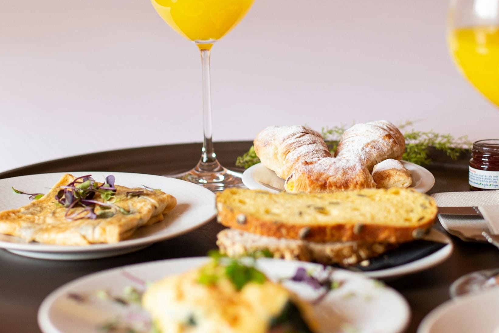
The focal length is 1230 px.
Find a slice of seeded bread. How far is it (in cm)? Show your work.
Pixel: (328, 214)
Endpoints: (217, 213), (434, 216)
Apparent size = √((434 - 217)² + (216 - 213)²) = 217 px
True size ≈ 14.5 cm
Depth = focal length × true size / apparent size = 1230 × 14.5 / 217 = 82.2 cm
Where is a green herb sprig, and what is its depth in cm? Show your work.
Pixel: (409, 135)
Endpoints: (236, 160), (469, 140)
Apparent size = √((469 - 236)² + (160 - 140)²) = 234 px
True size ≈ 21.4 cm
Depth = focal length × true size / apparent size = 1230 × 21.4 / 234 = 112.5 cm
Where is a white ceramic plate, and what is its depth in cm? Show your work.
Pixel: (339, 321)
Endpoints: (38, 324), (406, 324)
Apparent size = 406 - 38 = 368 px
True size ≈ 19.9 cm
Depth = focal length × true size / apparent size = 1230 × 19.9 / 368 = 66.5 cm
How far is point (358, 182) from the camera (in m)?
0.93
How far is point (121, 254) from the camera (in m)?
0.82
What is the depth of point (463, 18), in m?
0.76
